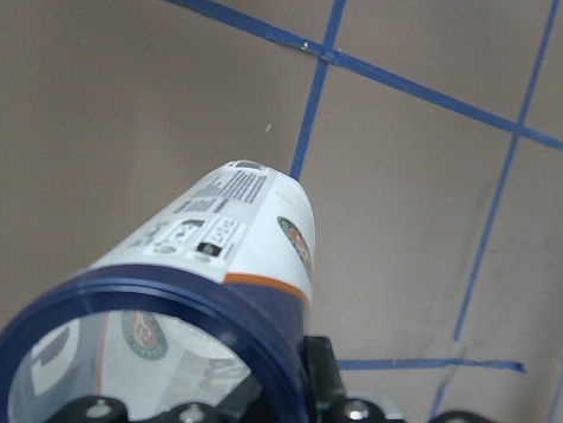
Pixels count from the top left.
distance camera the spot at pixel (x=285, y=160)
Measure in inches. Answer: 15.6 in
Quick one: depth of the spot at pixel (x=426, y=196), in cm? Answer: 48.6 cm
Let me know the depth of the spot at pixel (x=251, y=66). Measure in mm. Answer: 364 mm
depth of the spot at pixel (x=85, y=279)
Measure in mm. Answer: 131 mm
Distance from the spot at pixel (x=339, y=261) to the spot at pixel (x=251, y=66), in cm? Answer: 17.3 cm
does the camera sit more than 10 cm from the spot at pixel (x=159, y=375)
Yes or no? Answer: yes
